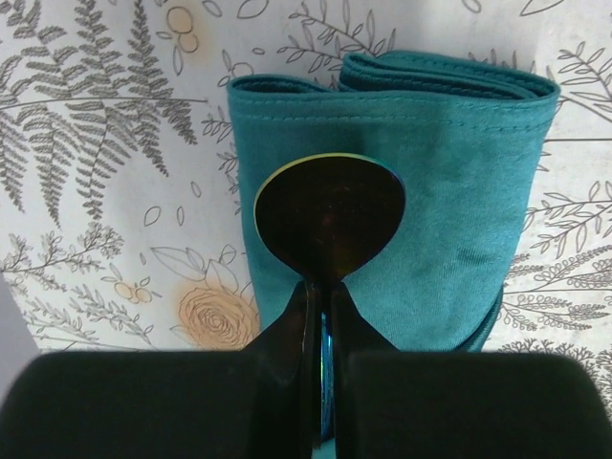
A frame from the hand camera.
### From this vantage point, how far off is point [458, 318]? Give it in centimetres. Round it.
13 cm.

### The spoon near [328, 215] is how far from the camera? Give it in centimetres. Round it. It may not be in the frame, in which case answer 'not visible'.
11 cm.

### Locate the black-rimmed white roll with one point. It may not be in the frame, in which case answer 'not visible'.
not visible

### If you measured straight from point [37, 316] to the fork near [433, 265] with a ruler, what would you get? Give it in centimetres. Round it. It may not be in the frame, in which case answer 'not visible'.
not visible

